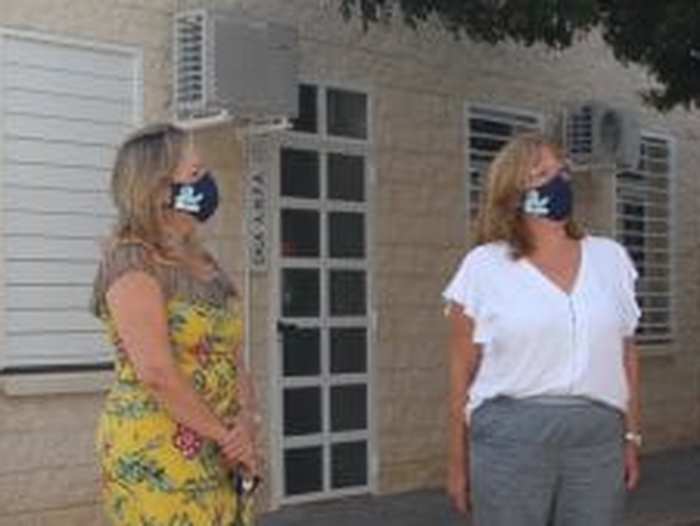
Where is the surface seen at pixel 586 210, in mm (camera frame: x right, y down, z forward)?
(1912, -421, 14049)

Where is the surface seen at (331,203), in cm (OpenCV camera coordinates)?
(-12, -38, 1135)

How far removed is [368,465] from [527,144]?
7168mm

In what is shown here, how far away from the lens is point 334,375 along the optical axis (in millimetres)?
11430

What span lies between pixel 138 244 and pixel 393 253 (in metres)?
7.52

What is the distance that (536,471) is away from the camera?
4.67 m

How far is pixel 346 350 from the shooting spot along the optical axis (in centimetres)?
1158

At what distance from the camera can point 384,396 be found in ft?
38.8

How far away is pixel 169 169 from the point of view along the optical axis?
4433 mm

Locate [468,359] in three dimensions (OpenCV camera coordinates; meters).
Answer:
(0.33, 0.27, 4.85)

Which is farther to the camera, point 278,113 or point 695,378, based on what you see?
point 695,378

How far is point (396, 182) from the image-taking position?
1194cm

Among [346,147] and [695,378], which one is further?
[695,378]

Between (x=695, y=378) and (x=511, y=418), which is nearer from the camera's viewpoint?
(x=511, y=418)

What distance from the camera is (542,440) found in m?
4.66

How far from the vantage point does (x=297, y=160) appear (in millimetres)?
11105

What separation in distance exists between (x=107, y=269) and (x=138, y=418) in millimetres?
391

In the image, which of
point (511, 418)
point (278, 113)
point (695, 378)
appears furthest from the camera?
point (695, 378)

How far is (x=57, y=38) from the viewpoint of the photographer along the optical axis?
945 cm

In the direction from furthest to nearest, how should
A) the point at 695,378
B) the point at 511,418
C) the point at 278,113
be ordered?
the point at 695,378 > the point at 278,113 > the point at 511,418

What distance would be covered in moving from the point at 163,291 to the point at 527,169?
3.46 ft

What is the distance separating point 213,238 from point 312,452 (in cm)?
179

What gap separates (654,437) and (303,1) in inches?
219
